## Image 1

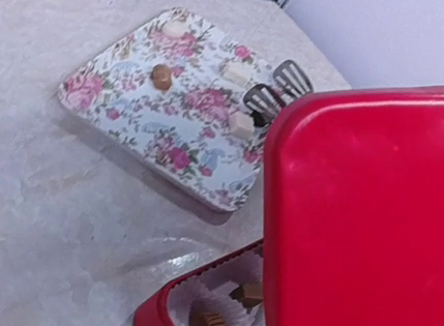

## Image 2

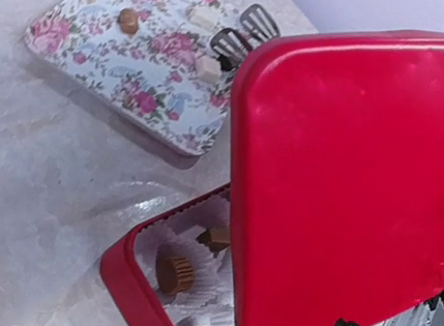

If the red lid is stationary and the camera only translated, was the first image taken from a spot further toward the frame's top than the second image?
yes

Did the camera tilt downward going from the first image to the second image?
yes

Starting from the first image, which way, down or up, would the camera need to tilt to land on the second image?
down

